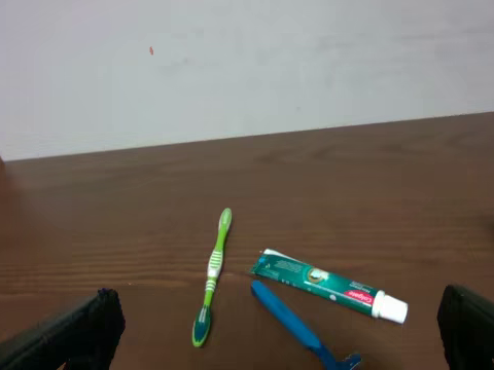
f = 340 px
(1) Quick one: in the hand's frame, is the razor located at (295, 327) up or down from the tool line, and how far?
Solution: 5.4 in down
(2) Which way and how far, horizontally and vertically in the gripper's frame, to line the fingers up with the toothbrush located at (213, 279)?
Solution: 2.2 in left and 5.8 in down
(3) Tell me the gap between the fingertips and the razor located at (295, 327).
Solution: 7.0 in
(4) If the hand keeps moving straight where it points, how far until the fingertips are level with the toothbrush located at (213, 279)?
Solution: 6.9 in
